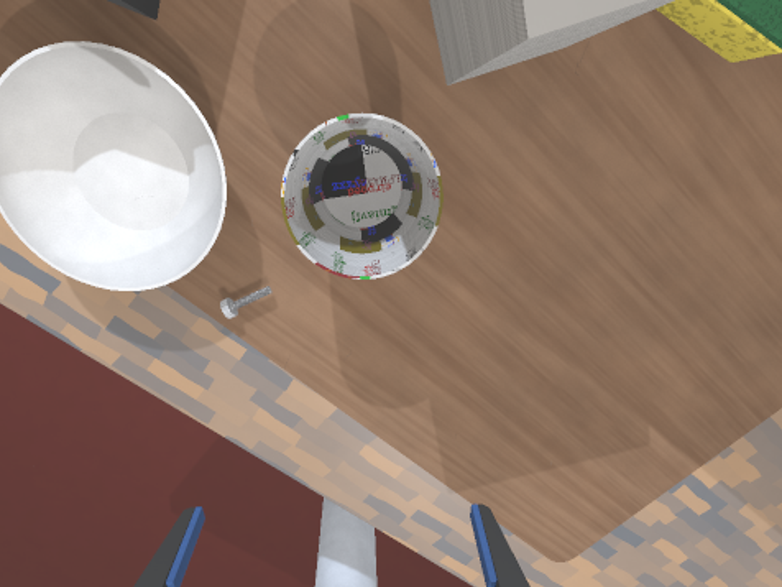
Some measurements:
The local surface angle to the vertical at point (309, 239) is 9 degrees.
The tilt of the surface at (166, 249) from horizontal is 38 degrees.
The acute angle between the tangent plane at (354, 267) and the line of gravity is 8 degrees.
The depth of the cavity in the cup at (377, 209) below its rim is 5.9 cm.
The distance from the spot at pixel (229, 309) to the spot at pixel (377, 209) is 10.5 cm.
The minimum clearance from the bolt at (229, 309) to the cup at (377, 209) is 5.4 cm.
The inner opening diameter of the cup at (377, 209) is 6.7 cm.
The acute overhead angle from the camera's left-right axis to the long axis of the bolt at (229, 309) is 24 degrees.
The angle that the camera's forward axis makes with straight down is 19 degrees.
